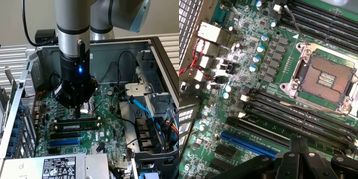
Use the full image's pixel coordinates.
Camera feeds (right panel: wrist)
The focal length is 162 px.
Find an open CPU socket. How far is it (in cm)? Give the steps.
Position in the image: (327, 78)
Edge pixels: (315, 108), (337, 52)
Span in pixels = sqrt((337 - 315)^2 + (108 - 52)^2) = 60 px
True span: about 7.7 cm
Distance = focal length * true span / span in pixels = 162 * 7.7 / 60 = 20.8 cm
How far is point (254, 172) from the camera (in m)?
0.087
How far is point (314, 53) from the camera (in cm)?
20.5
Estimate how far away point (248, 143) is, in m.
0.206
